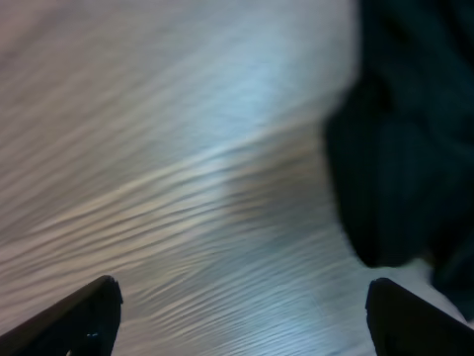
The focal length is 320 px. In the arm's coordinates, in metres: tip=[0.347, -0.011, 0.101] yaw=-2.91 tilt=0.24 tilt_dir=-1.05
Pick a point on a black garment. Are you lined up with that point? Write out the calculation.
Black garment: at (446, 173)
Going straight down, the gripper lands at: (256, 196)
Offset right in the picture ≈ 0.113 m
Offset up in the picture ≈ 0.018 m
Picture right, in the arm's axes = (cos(yaw), sin(yaw)) = (cos(-2.91), sin(-2.91)) = (-0.973, -0.230)
Picture up, in the arm's axes = (-sin(yaw), cos(yaw)) = (0.230, -0.973)
Move = offset right × picture right + offset up × picture up = 0.113 × (-0.973, -0.230) + 0.018 × (0.230, -0.973) = (-0.106, -0.044) m
Goal = tip + move = (0.347, -0.011) + (-0.106, -0.044) = (0.241, -0.055) m
Distance to move = √((-0.106)² + (-0.044)²) = 0.115 m
Lined up (within 0.02 m)? 0.115 ≥ 0.02, so no
